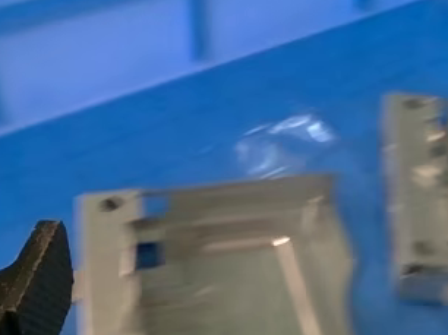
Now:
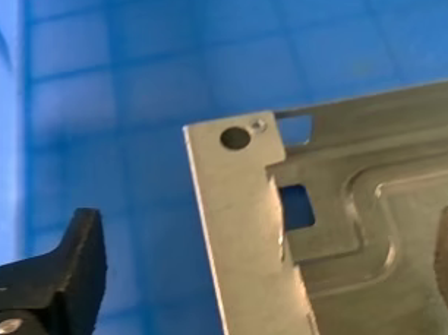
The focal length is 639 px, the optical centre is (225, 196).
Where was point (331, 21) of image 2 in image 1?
out of view
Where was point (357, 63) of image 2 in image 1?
out of view
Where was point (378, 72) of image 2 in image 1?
out of view
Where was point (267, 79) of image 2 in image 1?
out of view
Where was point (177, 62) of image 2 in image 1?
out of view
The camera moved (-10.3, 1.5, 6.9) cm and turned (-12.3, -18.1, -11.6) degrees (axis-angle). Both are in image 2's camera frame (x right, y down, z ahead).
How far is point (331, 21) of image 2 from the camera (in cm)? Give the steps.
In image 1: out of view, so can't triangulate
Depth by eye ≈ 22.9 cm
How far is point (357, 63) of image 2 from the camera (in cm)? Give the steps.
In image 1: out of view, so can't triangulate
Depth by eye ≈ 21.6 cm
